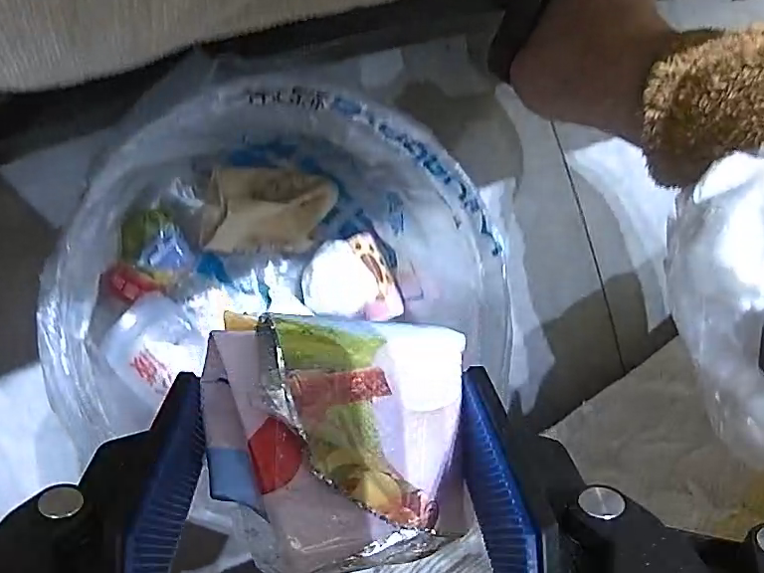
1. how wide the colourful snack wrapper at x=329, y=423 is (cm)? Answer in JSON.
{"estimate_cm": 4.4}
